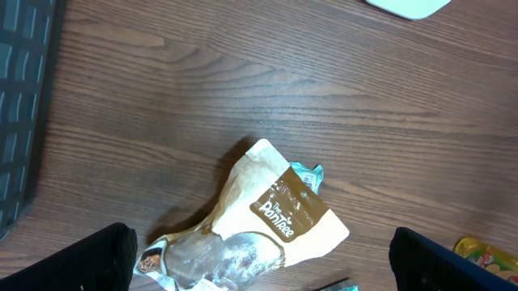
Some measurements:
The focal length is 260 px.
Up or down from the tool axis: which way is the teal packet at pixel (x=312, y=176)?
Down.

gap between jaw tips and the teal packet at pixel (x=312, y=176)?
Approximately 24.5cm.

